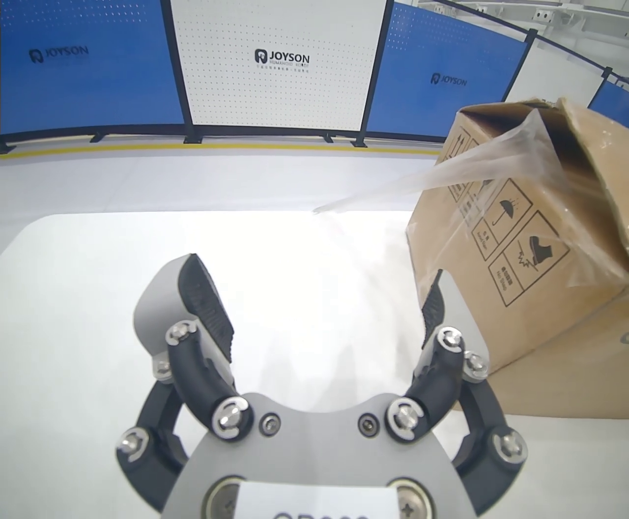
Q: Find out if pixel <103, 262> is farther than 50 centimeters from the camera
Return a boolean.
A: False
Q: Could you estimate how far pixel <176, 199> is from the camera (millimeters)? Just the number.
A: 1358
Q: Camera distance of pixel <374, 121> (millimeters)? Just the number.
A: 2165
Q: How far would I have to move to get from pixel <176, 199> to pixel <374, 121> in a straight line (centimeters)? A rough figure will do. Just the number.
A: 184
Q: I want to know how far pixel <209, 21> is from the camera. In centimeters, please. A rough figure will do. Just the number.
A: 141
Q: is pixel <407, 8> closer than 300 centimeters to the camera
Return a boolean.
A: True
